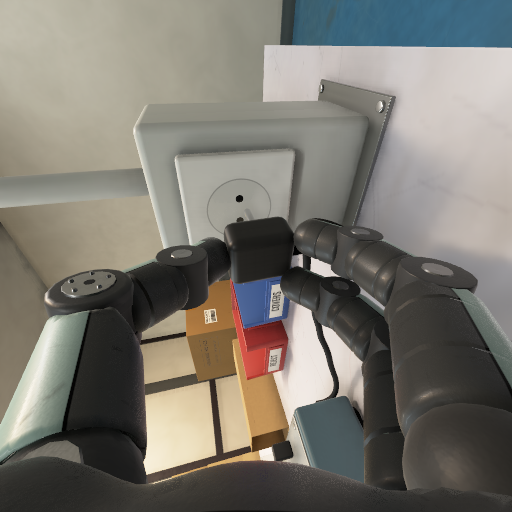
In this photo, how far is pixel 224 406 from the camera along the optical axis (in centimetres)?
320.7

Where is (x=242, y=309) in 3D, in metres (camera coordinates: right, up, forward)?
(-0.026, -0.105, 0.504)

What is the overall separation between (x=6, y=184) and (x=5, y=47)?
2482 mm

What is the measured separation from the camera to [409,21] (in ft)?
3.285

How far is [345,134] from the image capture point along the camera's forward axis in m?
0.191

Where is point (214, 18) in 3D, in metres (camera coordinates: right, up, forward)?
(-0.300, 1.716, 1.855)

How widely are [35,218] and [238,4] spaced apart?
8.221 ft

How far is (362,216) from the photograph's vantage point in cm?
22.0

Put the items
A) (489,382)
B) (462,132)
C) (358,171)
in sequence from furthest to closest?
(358,171), (462,132), (489,382)

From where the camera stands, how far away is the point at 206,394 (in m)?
3.312

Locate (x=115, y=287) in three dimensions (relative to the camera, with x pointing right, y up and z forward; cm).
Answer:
(-4.9, -1.1, 9.0)

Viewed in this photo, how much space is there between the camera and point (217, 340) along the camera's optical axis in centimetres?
169.4

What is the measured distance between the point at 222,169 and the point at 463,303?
15.2 centimetres

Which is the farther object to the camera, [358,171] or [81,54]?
[81,54]

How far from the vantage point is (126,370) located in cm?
6.6

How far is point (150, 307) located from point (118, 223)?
9.573 ft

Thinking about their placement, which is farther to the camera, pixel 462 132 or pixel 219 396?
pixel 219 396

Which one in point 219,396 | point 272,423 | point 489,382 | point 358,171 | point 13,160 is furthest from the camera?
point 219,396

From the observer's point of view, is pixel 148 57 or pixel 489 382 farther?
pixel 148 57

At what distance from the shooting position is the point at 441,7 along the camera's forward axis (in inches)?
34.46

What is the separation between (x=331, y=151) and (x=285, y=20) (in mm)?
2447

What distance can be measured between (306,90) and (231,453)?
136.92 inches

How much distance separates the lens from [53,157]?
2.156 metres
